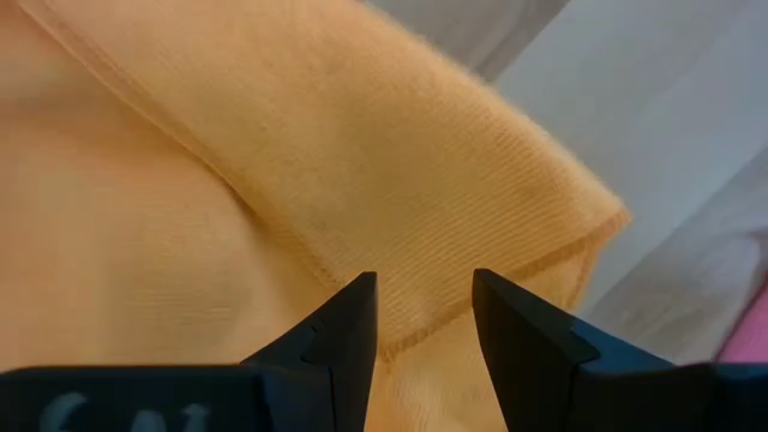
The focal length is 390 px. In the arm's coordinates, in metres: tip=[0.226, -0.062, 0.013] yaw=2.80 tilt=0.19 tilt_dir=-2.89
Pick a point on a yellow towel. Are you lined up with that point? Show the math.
Yellow towel: at (255, 151)
Going straight down, the gripper lands at: (411, 267)
Offset right in the image ≈ -0.046 m
Offset up in the image ≈ 0.038 m
Image right, in the arm's axes = (cos(yaw), sin(yaw)) = (cos(2.80), sin(2.80)) = (-0.942, 0.335)
Image up, in the arm's axes = (-sin(yaw), cos(yaw)) = (-0.335, -0.942)
Move = offset right × image right + offset up × image up = -0.046 × (-0.942, 0.335) + 0.038 × (-0.335, -0.942) = (0.031, -0.051) m
New position = tip + move = (0.226, -0.062) + (0.031, -0.051) = (0.257, -0.113) m
Distance to move = √(0.031² + (-0.051)²) = 0.060 m
Lined up (within 0.02 m)? 0.060 ≥ 0.02, so no
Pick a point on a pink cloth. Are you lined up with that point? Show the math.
Pink cloth: at (745, 349)
Going straight down, the gripper lands at: (411, 267)
Offset right in the image ≈ 0.140 m
Offset up in the image ≈ -0.045 m
Image right, in the arm's axes = (cos(yaw), sin(yaw)) = (cos(2.80), sin(2.80)) = (-0.942, 0.335)
Image up, in the arm's axes = (-sin(yaw), cos(yaw)) = (-0.335, -0.942)
Move = offset right × image right + offset up × image up = 0.140 × (-0.942, 0.335) + (-0.045) × (-0.335, -0.942) = (-0.117, 0.089) m
New position = tip + move = (0.226, -0.062) + (-0.117, 0.089) = (0.109, 0.027) m
Distance to move = √((-0.117)² + 0.089²) = 0.147 m
Lined up (within 0.02 m)? 0.147 ≥ 0.02, so no
